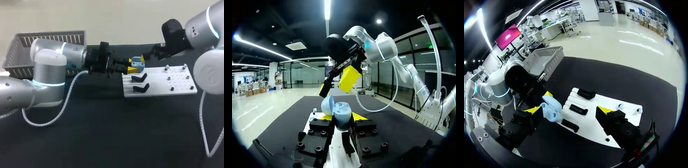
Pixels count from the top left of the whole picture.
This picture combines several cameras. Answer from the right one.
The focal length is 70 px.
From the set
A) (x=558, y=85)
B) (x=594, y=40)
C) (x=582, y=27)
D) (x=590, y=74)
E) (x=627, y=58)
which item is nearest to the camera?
(x=590, y=74)

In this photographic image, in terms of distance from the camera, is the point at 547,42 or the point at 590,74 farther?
the point at 547,42

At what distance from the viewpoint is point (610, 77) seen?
279 mm

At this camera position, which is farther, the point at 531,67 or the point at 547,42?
the point at 547,42

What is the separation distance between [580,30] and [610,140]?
384.8 centimetres

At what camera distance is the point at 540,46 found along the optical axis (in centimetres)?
172.6

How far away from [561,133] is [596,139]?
0.405 ft

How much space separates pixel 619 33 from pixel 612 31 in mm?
310

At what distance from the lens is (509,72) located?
0.133m

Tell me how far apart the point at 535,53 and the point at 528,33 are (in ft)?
8.309

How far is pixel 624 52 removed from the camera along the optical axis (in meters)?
1.339

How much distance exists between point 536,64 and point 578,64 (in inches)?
14.70

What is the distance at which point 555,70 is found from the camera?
16.26 inches

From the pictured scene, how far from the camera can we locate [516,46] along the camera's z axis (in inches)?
116.78

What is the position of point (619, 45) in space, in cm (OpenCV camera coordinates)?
(127.9, -97.7, 152.7)

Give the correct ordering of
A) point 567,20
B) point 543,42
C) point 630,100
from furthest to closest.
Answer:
point 543,42 > point 567,20 > point 630,100

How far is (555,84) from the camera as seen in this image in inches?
14.04

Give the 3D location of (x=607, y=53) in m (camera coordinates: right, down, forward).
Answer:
(0.814, -0.661, 1.495)

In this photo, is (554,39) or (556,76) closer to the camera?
(556,76)

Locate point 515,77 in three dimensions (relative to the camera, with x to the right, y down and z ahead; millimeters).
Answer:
(-145, -12, 152)

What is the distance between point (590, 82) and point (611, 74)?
0.101 meters

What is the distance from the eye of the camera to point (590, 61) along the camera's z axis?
0.367 m

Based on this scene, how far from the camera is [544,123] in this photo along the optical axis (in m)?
0.256
